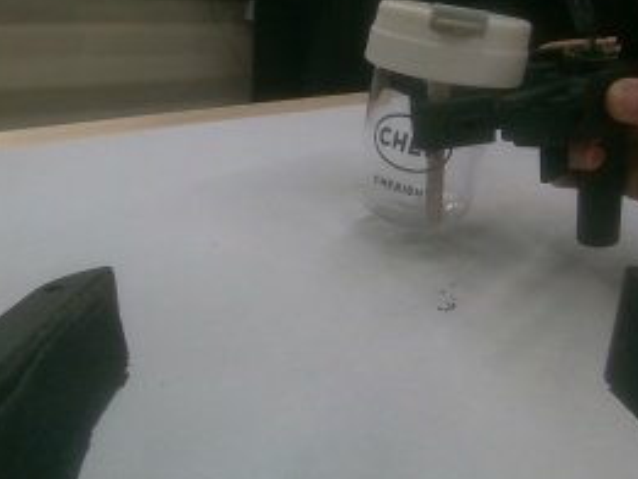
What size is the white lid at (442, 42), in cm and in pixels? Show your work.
Actual size ≈ 7.7 cm
Edges: (371, 31), (526, 57)
Size in the image = √((526 − 371)² + (57 − 31)²) = 157 px
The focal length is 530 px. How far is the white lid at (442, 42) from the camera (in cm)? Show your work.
Depth = focal length × actual size ÷ size in the image = 530 × 7.7 ÷ 157 = 26.0 cm
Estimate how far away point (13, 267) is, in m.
0.258
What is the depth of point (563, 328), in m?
0.266
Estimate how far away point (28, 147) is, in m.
0.387
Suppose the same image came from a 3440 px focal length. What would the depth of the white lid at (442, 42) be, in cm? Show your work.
Depth = focal length × actual size ÷ size in the image = 3440 × 7.7 ÷ 157 = 168.7 cm
